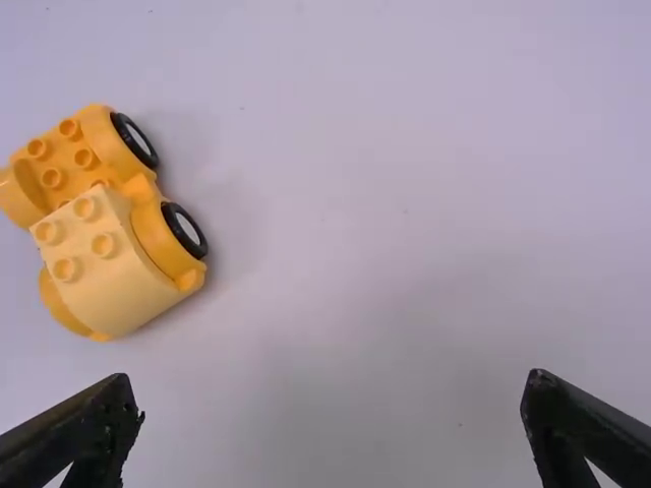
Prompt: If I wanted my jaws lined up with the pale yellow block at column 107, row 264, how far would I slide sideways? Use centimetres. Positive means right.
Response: -7.9

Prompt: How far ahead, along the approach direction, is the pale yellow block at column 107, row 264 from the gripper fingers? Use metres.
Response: 0.054

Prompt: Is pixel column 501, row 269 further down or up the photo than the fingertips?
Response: up

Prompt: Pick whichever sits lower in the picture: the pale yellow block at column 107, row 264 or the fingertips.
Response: the fingertips

